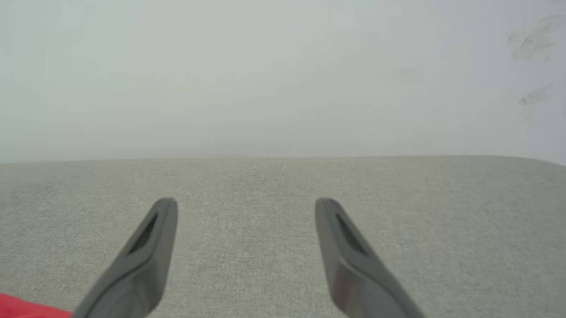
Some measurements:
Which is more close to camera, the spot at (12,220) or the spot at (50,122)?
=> The spot at (12,220)
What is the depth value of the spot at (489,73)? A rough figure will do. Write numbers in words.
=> Sixty centimetres
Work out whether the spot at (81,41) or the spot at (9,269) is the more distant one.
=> The spot at (81,41)
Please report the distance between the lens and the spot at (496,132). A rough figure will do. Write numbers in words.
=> Sixty-four centimetres
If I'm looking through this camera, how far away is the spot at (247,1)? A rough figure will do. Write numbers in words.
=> Fifty-seven centimetres
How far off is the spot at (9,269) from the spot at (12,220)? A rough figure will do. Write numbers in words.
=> Ten centimetres
